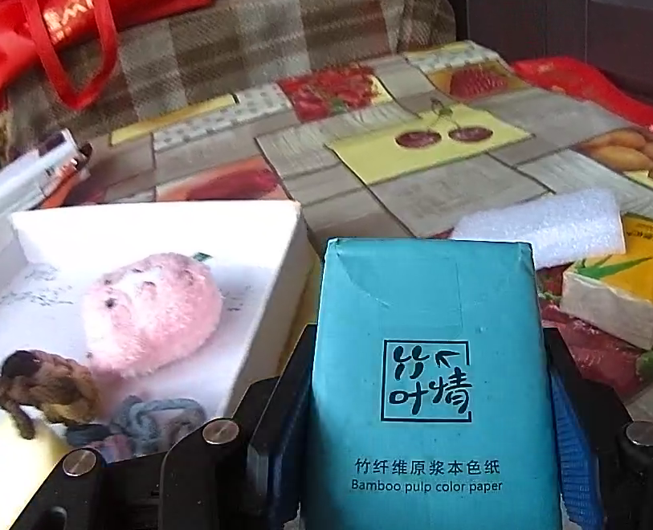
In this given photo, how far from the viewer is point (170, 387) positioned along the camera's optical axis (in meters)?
0.22

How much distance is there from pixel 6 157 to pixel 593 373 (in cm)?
81.7

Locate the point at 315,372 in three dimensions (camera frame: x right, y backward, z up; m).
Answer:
(-0.003, -0.100, -0.022)

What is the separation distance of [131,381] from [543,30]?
880mm

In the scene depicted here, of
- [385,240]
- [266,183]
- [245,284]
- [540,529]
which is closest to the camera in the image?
[540,529]

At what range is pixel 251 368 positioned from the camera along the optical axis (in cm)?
18.5

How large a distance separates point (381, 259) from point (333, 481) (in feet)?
0.17

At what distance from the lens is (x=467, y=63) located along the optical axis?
54.9cm

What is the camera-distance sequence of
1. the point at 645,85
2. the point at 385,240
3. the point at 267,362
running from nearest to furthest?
the point at 385,240, the point at 267,362, the point at 645,85

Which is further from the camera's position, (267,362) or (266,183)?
(266,183)

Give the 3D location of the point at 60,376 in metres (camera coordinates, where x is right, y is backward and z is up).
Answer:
(-0.115, -0.185, -0.048)

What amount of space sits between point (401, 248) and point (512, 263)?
0.03 metres

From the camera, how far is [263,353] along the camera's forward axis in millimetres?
200

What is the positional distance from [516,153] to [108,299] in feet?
1.01

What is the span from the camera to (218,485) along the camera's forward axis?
0.238 ft

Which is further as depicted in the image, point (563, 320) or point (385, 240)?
point (563, 320)

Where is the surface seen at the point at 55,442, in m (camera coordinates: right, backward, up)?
(-0.109, -0.164, -0.069)

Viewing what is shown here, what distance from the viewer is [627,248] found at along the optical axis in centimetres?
20.1

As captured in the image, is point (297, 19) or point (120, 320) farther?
point (297, 19)

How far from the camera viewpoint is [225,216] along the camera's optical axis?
27.6 cm

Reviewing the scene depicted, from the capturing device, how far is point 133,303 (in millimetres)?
213

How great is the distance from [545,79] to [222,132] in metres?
0.55

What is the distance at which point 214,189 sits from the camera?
1.296ft
